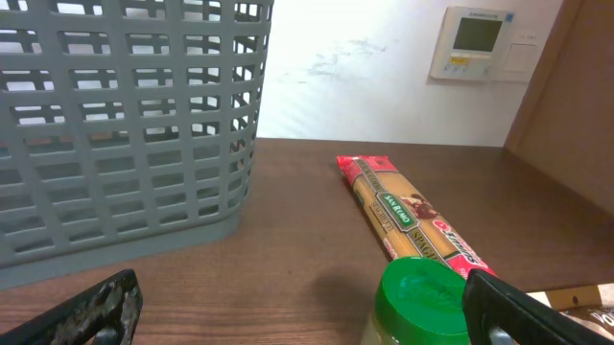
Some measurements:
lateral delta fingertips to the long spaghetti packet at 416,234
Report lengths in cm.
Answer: right: 12
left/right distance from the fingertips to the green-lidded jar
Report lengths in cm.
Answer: right: 7
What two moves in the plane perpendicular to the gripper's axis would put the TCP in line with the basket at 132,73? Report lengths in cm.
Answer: left: 12 / up: 4
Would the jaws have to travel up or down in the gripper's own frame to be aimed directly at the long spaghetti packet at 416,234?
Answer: down
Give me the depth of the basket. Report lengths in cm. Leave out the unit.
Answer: 22
